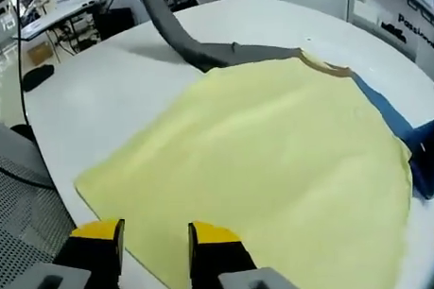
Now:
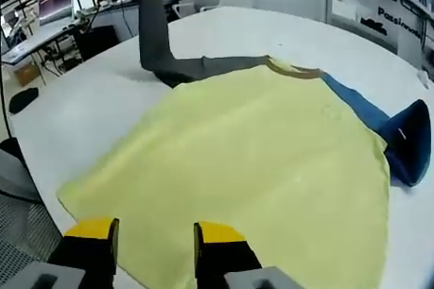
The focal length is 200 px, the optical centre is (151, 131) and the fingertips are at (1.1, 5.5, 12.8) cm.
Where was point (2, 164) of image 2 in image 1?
[13, 147]
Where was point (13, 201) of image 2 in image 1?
[24, 186]
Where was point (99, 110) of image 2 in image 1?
[121, 91]
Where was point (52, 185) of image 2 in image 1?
[68, 171]
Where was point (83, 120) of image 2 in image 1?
[103, 101]
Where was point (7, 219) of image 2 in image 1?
[16, 204]
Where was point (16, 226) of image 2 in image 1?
[26, 212]
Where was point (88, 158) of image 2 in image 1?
[109, 143]
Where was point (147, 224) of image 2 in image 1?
[167, 219]
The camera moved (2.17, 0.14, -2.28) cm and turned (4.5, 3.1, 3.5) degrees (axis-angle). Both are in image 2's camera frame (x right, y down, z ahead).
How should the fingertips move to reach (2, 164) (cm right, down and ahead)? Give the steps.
Match in image 1: (13, 147)
Lens distortion: too large to triangulate
Estimated depth ≈ 23.9 cm
Right of the camera ≈ -22.8 cm
Down from the camera ≈ 5.1 cm
From the fingertips = (right, down, depth) − fingertips = (-22.8, 5.1, 23.9) − (1.1, 5.5, 12.8) = (-23.9, -0.4, 11.1) cm
If I closed now, would that point be between the fingertips? no
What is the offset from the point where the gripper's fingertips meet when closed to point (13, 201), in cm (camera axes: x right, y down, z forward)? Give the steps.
Match in image 1: (24, 186)
Lens distortion: too large to triangulate
Estimated depth ≈ 20.3 cm
Right of the camera ≈ -18.0 cm
Down from the camera ≈ 9.1 cm
From the fingertips = (right, down, depth) − fingertips = (-18.0, 9.1, 20.3) − (1.1, 5.5, 12.8) = (-19.1, 3.6, 7.5) cm
If I closed now, would that point be between the fingertips? no
